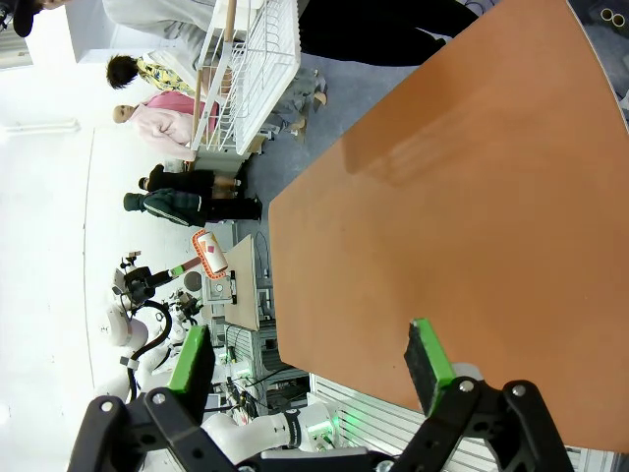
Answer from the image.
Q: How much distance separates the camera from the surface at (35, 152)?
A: 3.01 m
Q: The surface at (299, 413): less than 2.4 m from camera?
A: Yep
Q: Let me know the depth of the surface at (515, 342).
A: 0.42 m
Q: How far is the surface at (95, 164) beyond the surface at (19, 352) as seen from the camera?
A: 0.70 m
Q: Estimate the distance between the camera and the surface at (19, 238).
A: 2.81 m
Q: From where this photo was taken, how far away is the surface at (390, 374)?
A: 0.72 m
